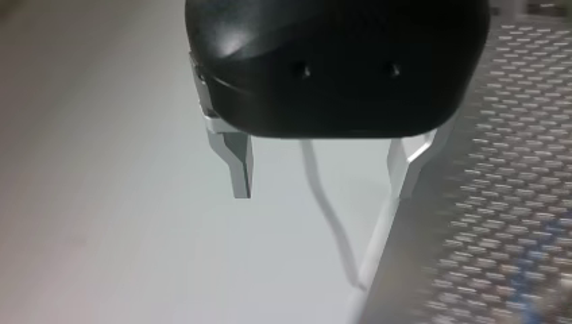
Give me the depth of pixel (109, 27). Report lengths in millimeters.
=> Pixel (109, 27) sits about 647 millimeters away.
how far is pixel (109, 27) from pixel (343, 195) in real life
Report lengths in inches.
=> Looks like 18.8 inches.
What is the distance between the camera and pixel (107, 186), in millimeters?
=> I'd say 480 millimeters.
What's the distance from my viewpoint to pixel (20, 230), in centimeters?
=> Approximately 46.7 centimeters.
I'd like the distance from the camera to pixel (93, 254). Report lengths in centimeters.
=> Estimated at 43.5 centimeters.
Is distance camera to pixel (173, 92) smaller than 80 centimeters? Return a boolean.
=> True
